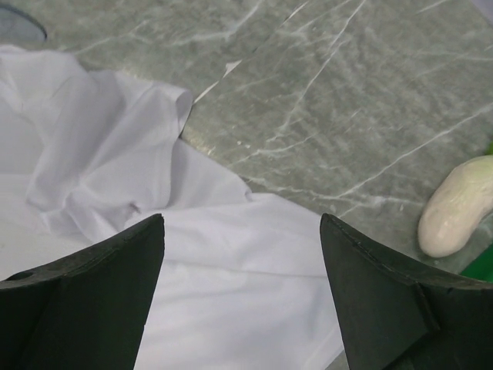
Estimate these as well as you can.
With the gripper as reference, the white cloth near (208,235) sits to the left.
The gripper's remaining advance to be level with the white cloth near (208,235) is 77 millimetres.
